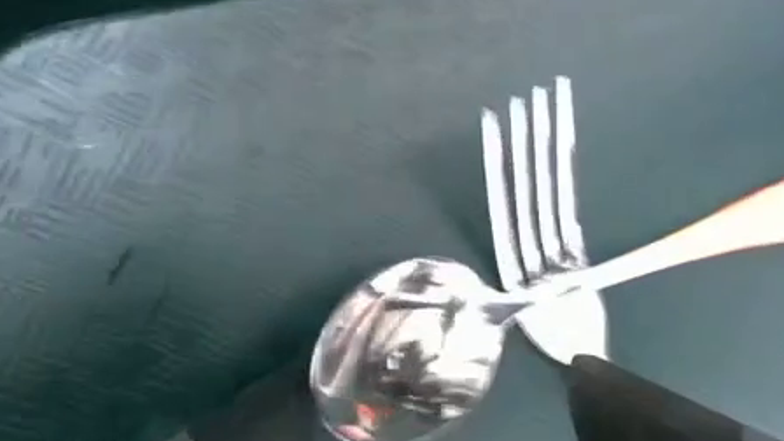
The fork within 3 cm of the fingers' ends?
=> Nope
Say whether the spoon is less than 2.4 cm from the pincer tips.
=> Yep
